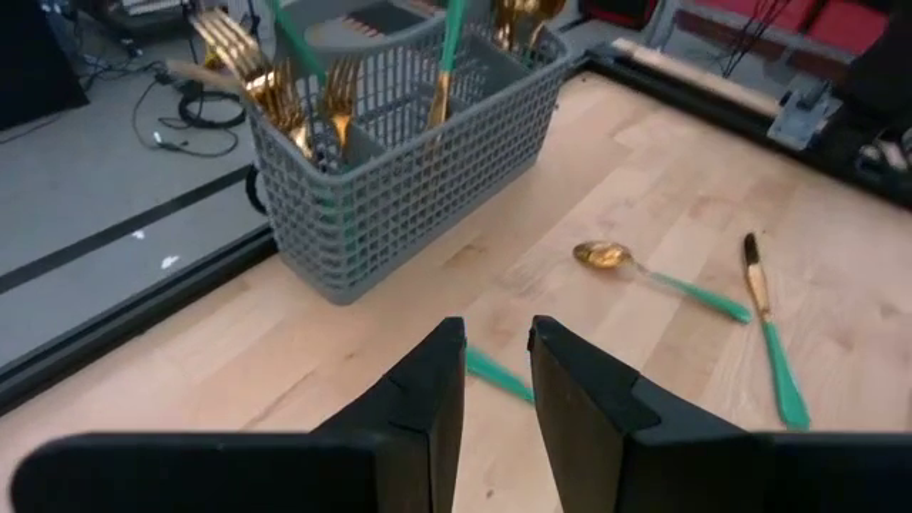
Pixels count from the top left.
Prompt: Using the camera on my hand, how far up or down is the teal handle at (793, 411) from where I point? Give it in centimetres. Just the number. Positive means down.
Response: 17.3

Prompt: Please report the distance between the lens and the basket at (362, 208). Give it in centimetres. Just the number.
Response: 32.0

Prompt: Give me the fingertip distance to the spoon at (603, 255). Give it in centimetres. Just the number.
Response: 35.5

Prompt: How far must I translate sideways so my jaws align with the teal handle at (793, 411)? Give it in centimetres. Just the number. Count right as positive.
Response: 24.6

Prompt: How far does the hand need to go straight ahead to be even with the teal handle at (793, 411)? Give it in centimetres. Just the number.
Response: 19.6

Prompt: Work out how far left or right the basket is from the claw. Give it in centimetres. Just the number. Use signs: + is right.
Response: -7.8

